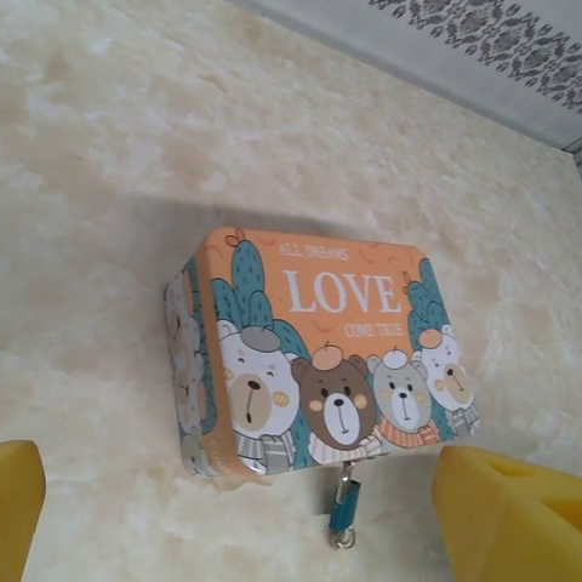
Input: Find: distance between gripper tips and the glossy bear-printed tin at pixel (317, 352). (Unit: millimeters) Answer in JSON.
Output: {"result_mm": 169}
